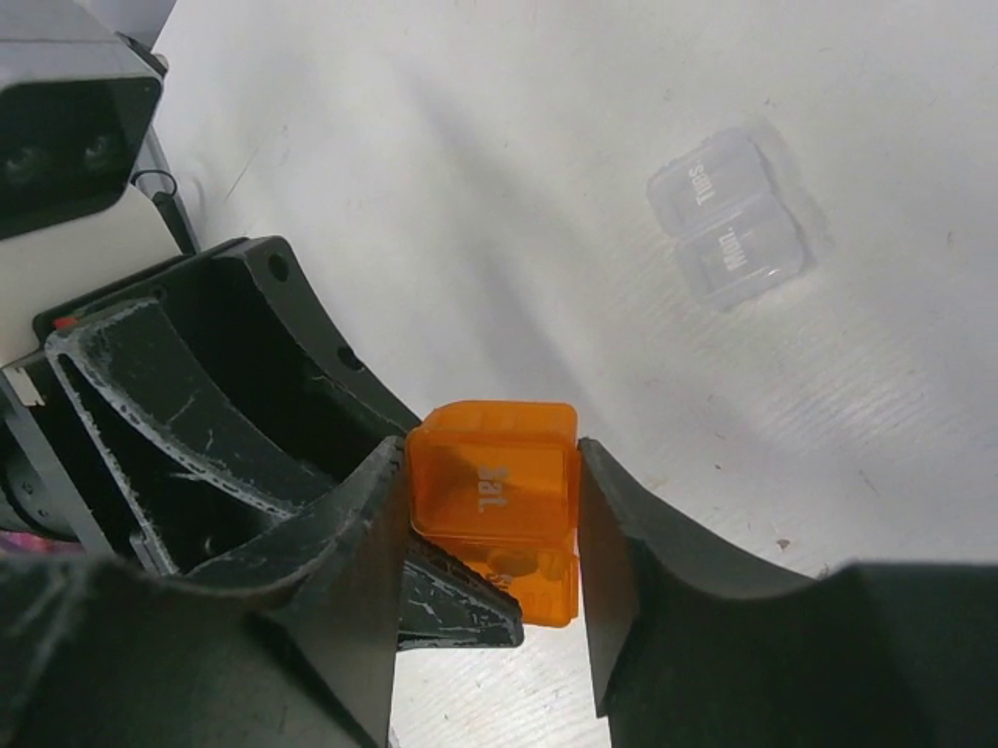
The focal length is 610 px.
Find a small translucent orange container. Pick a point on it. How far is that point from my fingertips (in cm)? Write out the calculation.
Where the fingertips would meet: at (495, 450), depth ~ 14.9 cm
Small translucent orange container: at (493, 466), depth ~ 13.6 cm
Forward = object depth - fingertip depth = 13.6 - 14.9 = -1.3 cm
Right of the fingertips ~ 0.0 cm
Down from the fingertips ~ 0.2 cm
Straight-line distance = sqrt(forward**2 + right**2 + down**2) = sqrt((-1.3)**2 + 0.0**2 + 0.2**2) = 1.3 cm
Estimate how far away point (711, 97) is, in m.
0.244
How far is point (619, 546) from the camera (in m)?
0.085
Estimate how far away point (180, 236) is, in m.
0.473
